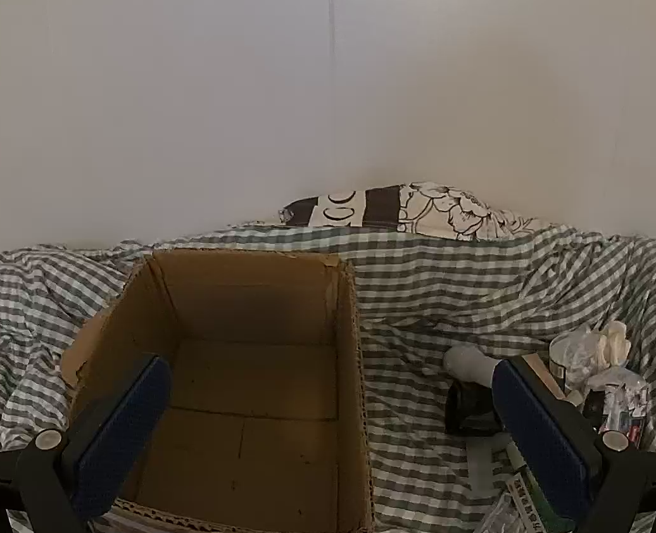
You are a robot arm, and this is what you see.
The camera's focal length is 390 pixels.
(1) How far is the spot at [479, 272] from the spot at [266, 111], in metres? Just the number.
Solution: 0.300
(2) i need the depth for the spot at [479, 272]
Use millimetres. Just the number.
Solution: 414
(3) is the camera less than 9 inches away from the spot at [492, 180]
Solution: Nope.
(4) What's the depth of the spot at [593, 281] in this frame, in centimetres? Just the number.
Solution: 41.2
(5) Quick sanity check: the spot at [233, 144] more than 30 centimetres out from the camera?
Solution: Yep.
